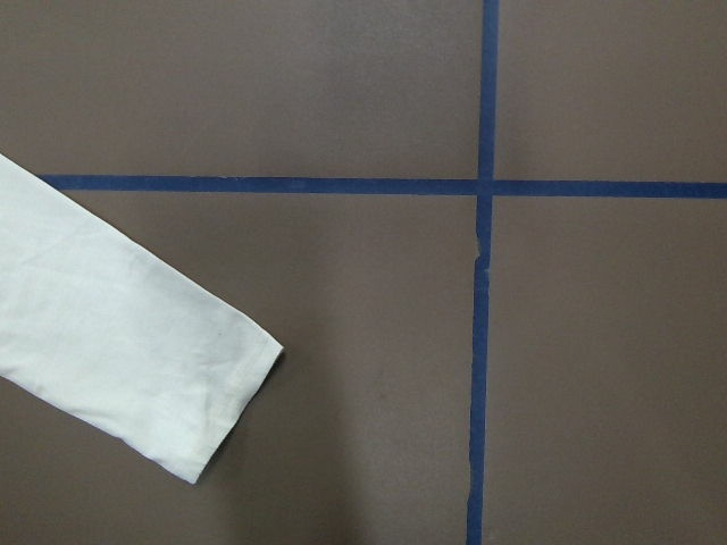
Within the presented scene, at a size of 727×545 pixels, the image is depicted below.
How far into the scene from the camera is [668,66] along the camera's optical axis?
1.065 ft

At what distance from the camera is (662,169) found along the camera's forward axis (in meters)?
0.33

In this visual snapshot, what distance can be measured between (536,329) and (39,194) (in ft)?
1.11

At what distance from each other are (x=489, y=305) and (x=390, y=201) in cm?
9.3

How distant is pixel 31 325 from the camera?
1.147ft

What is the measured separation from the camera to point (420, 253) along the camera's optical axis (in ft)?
1.11

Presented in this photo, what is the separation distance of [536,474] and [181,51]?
35.9 centimetres

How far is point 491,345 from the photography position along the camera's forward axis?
34.1 centimetres

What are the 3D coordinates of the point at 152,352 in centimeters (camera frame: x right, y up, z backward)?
(-14.0, -5.4, -34.7)

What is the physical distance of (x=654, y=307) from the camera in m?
0.34

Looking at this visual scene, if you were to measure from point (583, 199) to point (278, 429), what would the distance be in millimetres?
248

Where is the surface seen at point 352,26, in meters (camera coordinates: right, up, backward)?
(-0.008, 0.154, -0.331)

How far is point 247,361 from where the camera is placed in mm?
342

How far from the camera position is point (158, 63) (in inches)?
13.31

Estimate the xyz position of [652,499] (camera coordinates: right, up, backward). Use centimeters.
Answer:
(18.9, -15.0, -34.4)

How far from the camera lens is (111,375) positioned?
1.143 ft

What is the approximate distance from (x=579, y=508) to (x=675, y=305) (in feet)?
0.48

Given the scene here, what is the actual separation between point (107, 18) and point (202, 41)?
0.211ft
